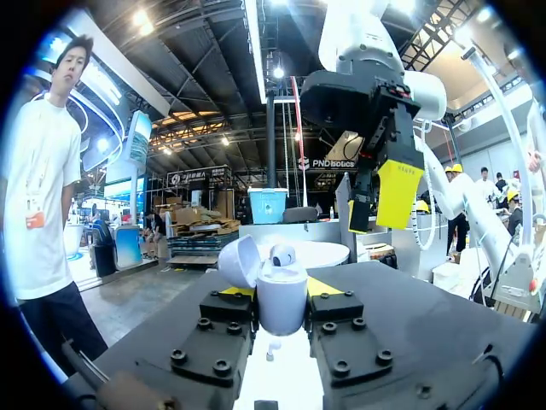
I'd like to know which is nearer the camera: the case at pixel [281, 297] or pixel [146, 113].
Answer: The case at pixel [281, 297], I think.
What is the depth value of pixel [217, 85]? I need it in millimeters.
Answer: Close to 3780 mm.
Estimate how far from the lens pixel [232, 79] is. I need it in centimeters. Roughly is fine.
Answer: That's 353 cm.
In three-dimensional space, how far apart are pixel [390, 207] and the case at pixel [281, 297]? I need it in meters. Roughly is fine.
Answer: Best guess: 0.10 m.
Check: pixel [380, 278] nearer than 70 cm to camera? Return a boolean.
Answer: True
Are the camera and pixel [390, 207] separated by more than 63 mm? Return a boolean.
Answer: True
